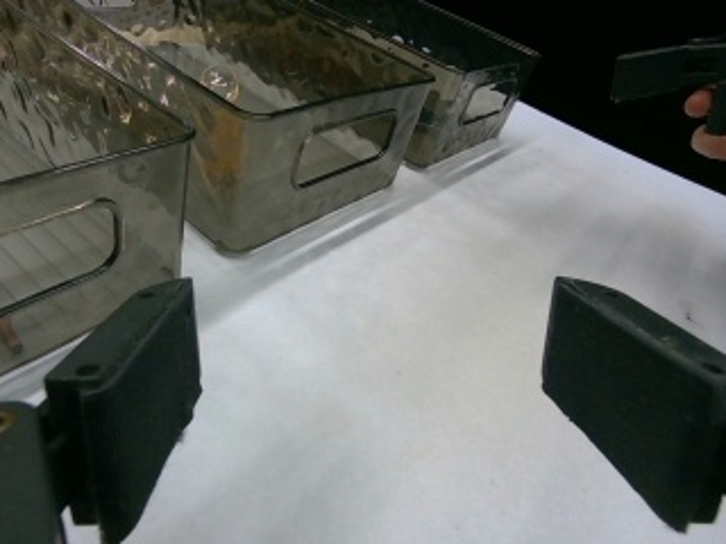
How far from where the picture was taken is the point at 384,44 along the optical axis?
0.346 metres

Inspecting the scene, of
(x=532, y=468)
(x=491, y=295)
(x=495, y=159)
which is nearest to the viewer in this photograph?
(x=532, y=468)

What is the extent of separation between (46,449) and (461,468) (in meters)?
0.163

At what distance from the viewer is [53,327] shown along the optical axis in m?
0.167

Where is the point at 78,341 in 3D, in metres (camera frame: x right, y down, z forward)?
(-0.110, 0.027, 0.182)

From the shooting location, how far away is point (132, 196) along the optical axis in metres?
0.163

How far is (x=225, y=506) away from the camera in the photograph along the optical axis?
0.508 feet

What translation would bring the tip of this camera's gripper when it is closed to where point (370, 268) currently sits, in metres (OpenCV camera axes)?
(0.001, -0.009, 0.156)

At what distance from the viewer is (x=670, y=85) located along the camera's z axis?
29.6cm

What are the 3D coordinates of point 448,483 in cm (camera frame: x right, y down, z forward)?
(3.1, 7.9, 18.4)

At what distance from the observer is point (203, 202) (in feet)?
0.774

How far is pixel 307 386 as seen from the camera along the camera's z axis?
199 millimetres

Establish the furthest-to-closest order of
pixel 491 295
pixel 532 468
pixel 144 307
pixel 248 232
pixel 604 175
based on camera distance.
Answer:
pixel 604 175, pixel 491 295, pixel 248 232, pixel 532 468, pixel 144 307

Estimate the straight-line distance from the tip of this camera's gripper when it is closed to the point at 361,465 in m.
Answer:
0.091

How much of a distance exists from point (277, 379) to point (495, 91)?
30.7 centimetres

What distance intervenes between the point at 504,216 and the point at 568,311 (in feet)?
0.905

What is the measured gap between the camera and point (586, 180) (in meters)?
0.453

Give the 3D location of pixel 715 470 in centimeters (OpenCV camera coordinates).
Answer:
(4.9, 2.8, 7.1)

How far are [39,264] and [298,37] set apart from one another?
243 millimetres

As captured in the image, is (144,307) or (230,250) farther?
(230,250)

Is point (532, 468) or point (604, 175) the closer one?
point (532, 468)

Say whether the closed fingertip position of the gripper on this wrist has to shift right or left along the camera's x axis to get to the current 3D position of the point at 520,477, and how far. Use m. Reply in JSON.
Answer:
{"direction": "right", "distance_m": 0.059}

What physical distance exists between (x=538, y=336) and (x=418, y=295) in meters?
0.067

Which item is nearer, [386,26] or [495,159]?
[495,159]

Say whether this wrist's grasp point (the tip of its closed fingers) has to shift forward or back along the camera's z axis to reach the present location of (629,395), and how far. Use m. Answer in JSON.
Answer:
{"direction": "back", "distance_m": 0.033}

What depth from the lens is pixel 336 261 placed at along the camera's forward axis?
0.266 meters

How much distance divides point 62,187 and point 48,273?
75 millimetres
